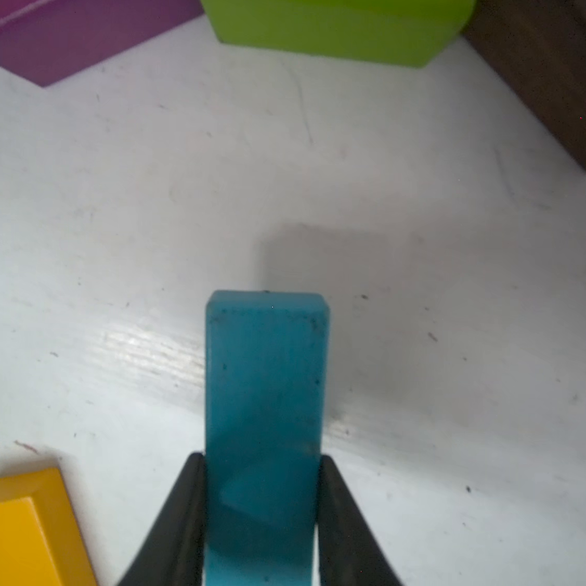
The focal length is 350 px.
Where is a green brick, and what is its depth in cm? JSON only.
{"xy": [389, 13], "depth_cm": 8.1}
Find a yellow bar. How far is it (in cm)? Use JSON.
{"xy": [18, 516], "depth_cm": 11.9}
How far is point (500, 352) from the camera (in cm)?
11.2
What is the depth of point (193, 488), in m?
0.079
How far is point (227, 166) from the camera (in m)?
0.109
